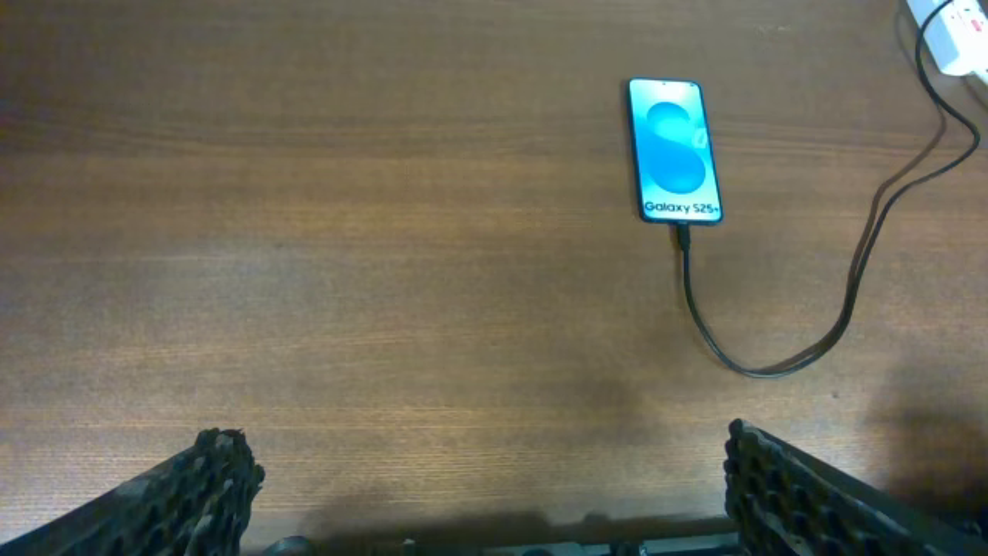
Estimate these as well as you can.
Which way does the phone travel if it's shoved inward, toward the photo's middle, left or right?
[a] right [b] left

b

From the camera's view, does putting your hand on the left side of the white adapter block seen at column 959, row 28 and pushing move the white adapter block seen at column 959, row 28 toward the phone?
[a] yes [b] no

b

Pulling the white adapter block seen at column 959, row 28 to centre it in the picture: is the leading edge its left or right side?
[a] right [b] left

b

